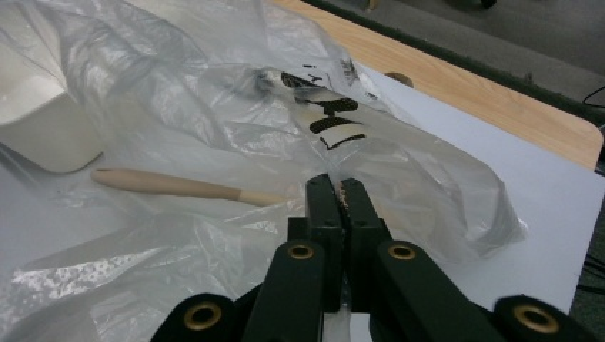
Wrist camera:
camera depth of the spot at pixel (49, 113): 27.2 centimetres
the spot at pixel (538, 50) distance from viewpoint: 131.6 centimetres
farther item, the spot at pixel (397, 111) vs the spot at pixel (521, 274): the spot at pixel (397, 111)
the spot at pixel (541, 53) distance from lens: 130.9 centimetres
